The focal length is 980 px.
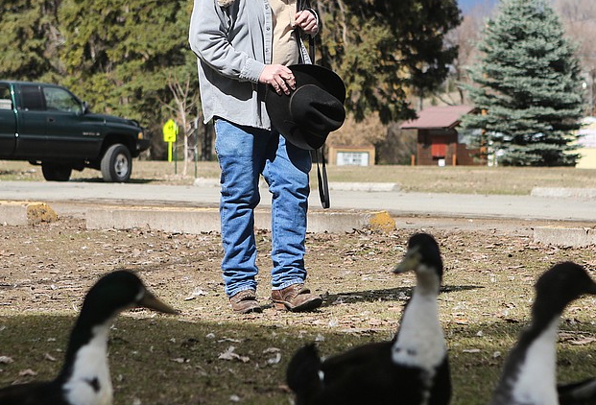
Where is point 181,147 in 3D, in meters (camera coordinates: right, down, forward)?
(-7.06, -3.36, 59.70)

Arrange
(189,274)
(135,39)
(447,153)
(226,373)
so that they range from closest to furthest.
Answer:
(226,373), (189,274), (135,39), (447,153)

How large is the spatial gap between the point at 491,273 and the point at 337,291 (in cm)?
166

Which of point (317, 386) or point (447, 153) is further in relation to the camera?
point (447, 153)

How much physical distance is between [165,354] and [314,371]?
2083mm

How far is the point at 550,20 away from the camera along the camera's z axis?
4436cm

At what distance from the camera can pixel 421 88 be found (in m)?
40.4

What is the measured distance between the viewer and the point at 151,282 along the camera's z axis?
762 centimetres

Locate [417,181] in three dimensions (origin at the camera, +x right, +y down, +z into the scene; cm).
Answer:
(301, -52, 2475)

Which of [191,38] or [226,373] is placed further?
[191,38]

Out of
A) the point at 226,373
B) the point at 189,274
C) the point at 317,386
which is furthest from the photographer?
the point at 189,274

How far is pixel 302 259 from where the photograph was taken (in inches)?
244

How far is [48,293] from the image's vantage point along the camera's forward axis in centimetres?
716

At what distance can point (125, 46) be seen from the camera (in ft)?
152

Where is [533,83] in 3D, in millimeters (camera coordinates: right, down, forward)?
(10392, -5282, 43203)

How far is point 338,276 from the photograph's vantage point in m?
7.94

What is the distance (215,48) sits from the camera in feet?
19.5

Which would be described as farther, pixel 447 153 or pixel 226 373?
pixel 447 153

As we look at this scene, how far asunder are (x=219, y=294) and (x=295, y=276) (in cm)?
95

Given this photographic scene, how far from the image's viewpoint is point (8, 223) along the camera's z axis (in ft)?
37.6

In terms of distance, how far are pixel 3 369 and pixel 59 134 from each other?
18.0m

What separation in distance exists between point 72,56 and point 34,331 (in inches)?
1778

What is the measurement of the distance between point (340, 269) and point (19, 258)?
9.83ft
